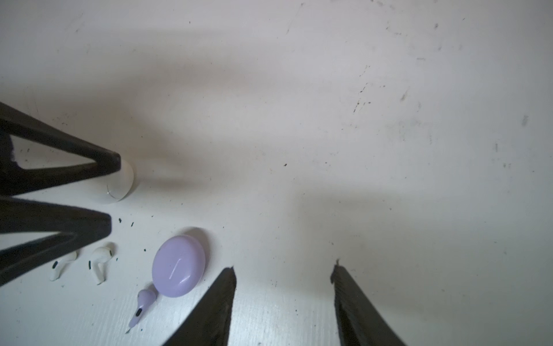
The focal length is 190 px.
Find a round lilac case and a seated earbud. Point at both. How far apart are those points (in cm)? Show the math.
Round lilac case: at (179, 260), depth ≈ 17.9 cm
Seated earbud: at (100, 256), depth ≈ 19.4 cm
Offset across the image ≈ 8.7 cm
Depth offset = 19.4 − 17.9 = 1.5 cm
Distance = √(offset across the image² + depth offset²) = √(8.7² + 1.5²) = 8.8 cm
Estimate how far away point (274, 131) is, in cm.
22.6
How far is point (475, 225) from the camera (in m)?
0.176
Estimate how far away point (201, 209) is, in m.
0.207
